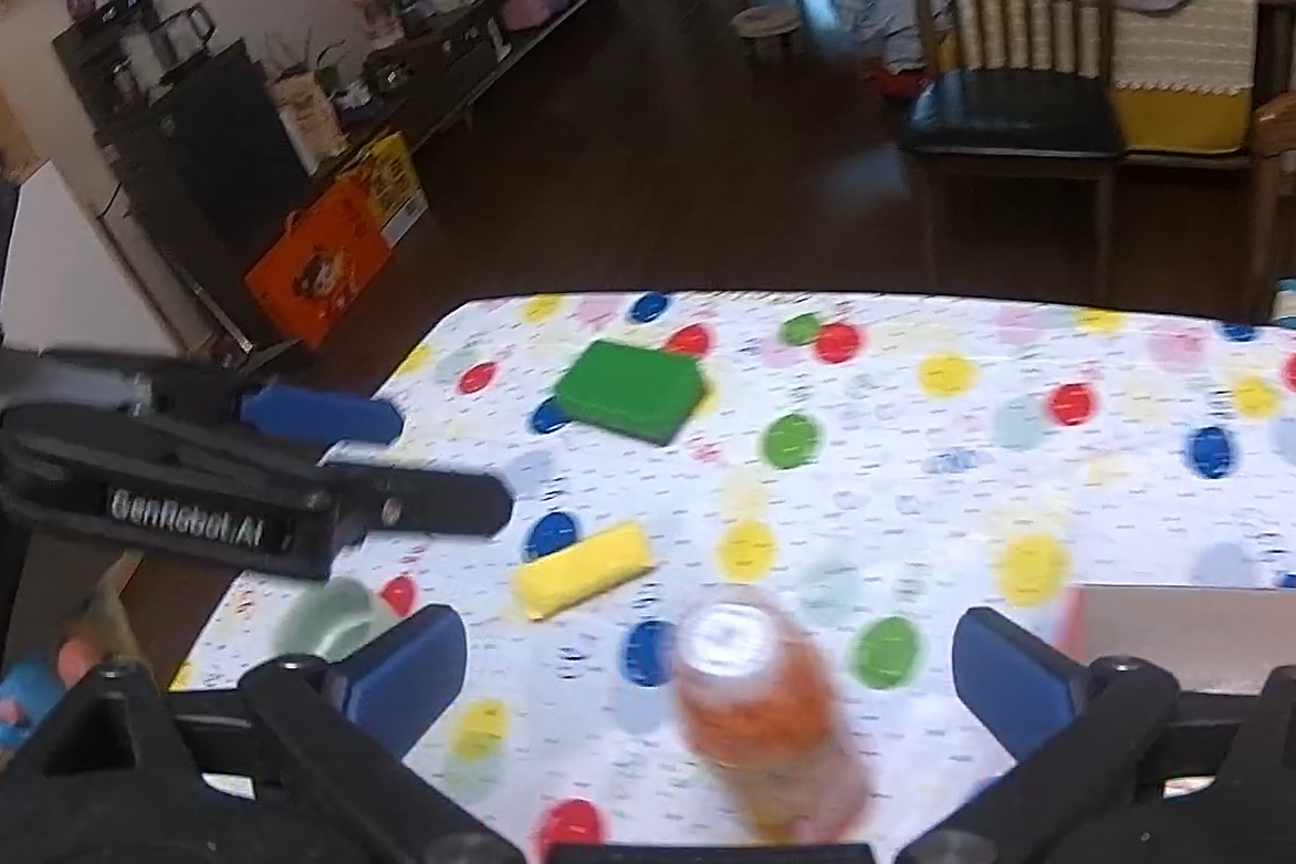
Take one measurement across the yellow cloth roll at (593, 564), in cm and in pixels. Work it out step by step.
Actual size ≈ 9.5 cm
Edge pixels: (516, 599), (645, 541)
Apparent size = sqrt((645 - 516)^2 + (599 - 541)^2) = 141 px
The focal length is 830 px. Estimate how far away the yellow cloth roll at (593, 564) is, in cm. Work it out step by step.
Distance = focal length * actual size / apparent size = 830 * 9.5 / 141 = 55.9 cm
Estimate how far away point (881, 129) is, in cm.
235.2
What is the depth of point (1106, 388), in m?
0.54
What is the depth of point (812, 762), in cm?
30.4
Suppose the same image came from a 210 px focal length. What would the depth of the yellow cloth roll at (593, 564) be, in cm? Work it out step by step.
Distance = focal length * actual size / apparent size = 210 * 9.5 / 141 = 14.1 cm
